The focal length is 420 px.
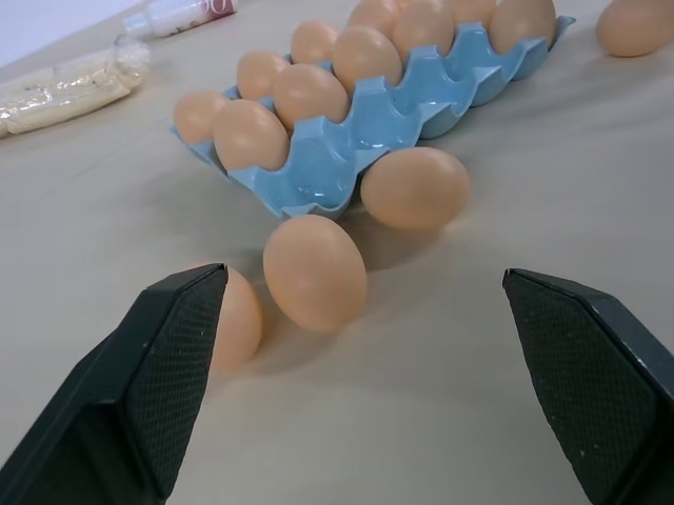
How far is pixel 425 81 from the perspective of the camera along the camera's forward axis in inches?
9.46

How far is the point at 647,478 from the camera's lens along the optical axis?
2.36 inches

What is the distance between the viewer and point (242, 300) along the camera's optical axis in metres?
0.155

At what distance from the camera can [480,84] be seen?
0.240 metres

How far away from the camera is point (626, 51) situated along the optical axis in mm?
254

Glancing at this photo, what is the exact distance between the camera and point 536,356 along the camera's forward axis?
0.290 feet

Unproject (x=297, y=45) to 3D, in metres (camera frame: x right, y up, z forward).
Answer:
(-0.027, 0.143, 0.282)

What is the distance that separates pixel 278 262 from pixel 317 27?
0.195 m

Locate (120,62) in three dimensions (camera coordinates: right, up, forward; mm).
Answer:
(-213, 189, 404)

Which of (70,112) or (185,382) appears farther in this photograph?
(70,112)

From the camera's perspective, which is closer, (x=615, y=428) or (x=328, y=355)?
(x=615, y=428)

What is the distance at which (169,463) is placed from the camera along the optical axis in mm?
69

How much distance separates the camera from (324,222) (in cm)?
16.2

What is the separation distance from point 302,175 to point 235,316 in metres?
0.096

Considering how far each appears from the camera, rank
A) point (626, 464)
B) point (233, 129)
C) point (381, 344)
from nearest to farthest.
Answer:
point (626, 464) → point (381, 344) → point (233, 129)

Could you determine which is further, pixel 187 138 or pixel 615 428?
pixel 187 138

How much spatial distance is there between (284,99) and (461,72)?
10.9cm

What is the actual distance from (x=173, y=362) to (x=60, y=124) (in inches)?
18.16

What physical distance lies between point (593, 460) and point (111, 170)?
35.6cm

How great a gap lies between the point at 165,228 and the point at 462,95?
19.3 centimetres

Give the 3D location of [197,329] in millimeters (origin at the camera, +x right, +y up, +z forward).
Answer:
(-28, -15, 82)

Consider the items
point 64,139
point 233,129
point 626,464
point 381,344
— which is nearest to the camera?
point 626,464

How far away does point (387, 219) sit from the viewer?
0.188 m
